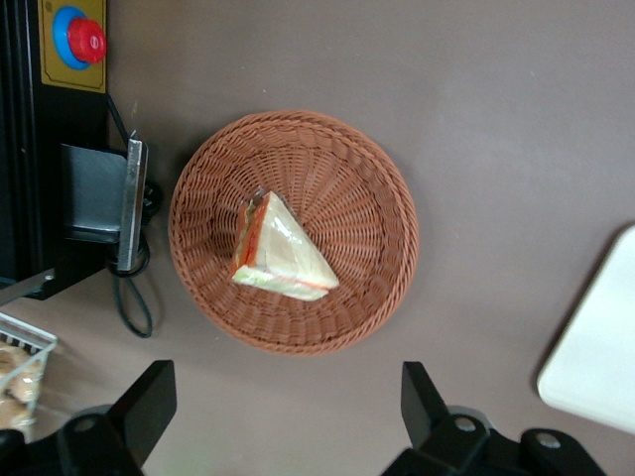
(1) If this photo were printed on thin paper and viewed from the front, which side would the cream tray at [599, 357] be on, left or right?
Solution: Right
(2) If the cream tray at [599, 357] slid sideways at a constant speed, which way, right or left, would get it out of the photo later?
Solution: Left
